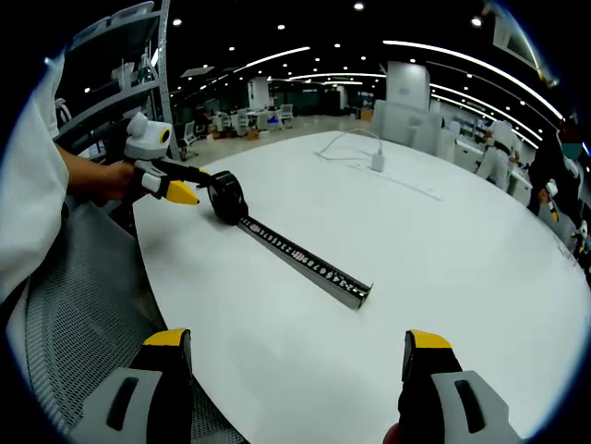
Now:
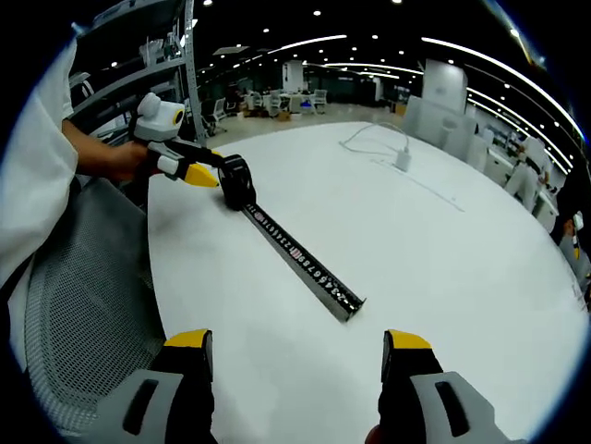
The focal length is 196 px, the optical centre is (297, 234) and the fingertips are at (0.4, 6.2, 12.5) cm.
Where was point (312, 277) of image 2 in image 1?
[319, 274]
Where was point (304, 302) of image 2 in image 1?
[312, 298]
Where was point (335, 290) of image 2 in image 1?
[343, 282]
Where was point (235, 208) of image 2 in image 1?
[229, 223]
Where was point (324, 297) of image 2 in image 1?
[333, 290]
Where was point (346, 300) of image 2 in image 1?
[355, 289]
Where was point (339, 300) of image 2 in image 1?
[348, 290]
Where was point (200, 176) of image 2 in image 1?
[183, 194]
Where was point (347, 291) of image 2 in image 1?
[354, 281]
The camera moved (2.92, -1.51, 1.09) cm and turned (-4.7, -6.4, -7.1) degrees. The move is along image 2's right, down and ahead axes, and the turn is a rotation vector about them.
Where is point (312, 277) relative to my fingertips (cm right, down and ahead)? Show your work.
Same point in image 1: (319, 274)
Lens distortion: small
Corrected for the turn = (319, 274) rotated by (4.7, 6.4, 7.1) degrees = (337, 262)
Disparity in x = 337 - 312 = 25 px
Pixels from centre = 337 - 297 = 40 px
Depth = (focal length × move right - pixels from centre × move ahead) / disparity = (196 × 2.92 - 40 × 1.09) / 25 = (572.32 - 43.6) / 25 = 528.72 / 25 = 21.1 cm
Right of the camera = (x - centre x) × depth / focal length = (312 - 297) × 21.1 / 196 = 1.6 cm
Down from the camera = (y - centre y) × depth / focal length = (277 - 234) × 21.1 / 196 = 4.6 cm
From the fingertips = (right, down, depth) - fingertips = (1.6, 4.6, 21.1) - (0.4, 6.2, 12.5) = (1.2, -1.6, 8.6) cm
If I closed now, would that point be between the fingertips? no
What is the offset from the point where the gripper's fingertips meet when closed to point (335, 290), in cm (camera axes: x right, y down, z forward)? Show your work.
Same point in image 1: (343, 282)
Lens distortion: small
Corrected for the turn = (343, 282) rotated by (4.7, 6.4, 7.1) degrees = (360, 273)
Disparity in x = 360 - 335 = 25 px
Pixels from centre = 360 - 297 = 63 px
Depth = (focal length × move right - pixels from centre × move ahead) / disparity = (196 × 2.92 - 63 × 1.09) / 25 = (572.32 - 68.67) / 25 = 503.65 / 25 = 20.1 cm
Right of the camera ≈ 4.0 cm
Down from the camera ≈ 6.0 cm
From the fingertips = (right, down, depth) - fingertips = (4.0, 6.0, 20.1) - (0.4, 6.2, 12.5) = (3.6, -0.2, 7.6) cm
If I closed now, would that point be between the fingertips? no
